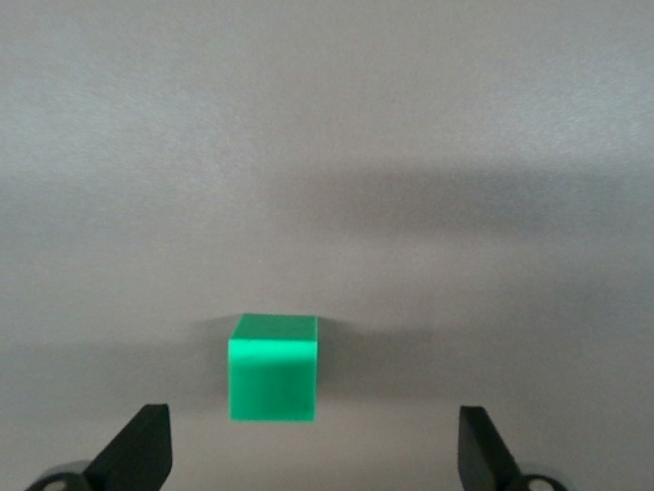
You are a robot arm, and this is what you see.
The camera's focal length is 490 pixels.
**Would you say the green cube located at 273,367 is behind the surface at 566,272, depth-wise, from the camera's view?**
nope

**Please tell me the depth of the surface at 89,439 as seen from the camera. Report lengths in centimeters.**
23.7cm

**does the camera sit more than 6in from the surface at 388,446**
yep

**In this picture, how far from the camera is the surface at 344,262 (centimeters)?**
22.4cm

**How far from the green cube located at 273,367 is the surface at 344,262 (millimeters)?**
61mm

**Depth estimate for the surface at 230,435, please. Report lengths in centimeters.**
23.8cm

